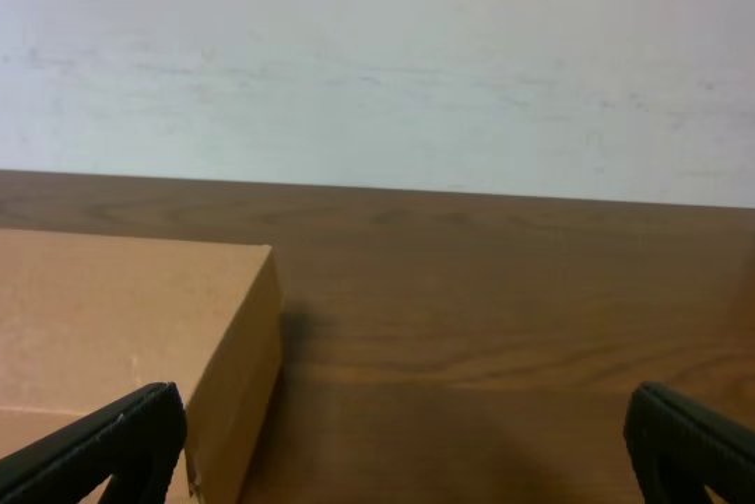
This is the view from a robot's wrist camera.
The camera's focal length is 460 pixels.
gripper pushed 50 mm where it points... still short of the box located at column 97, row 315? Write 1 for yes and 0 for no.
1
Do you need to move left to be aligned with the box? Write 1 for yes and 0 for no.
1
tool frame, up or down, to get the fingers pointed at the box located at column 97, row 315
down
